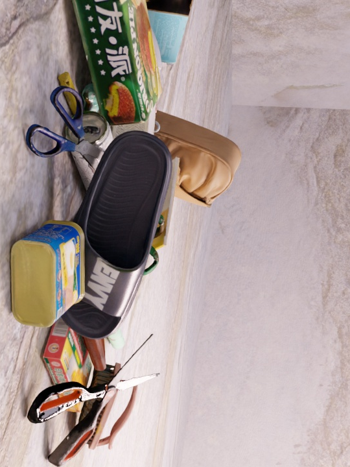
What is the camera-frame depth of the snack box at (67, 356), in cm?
81.8
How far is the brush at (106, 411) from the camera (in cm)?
89.4
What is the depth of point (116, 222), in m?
0.67
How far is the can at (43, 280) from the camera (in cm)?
66.2
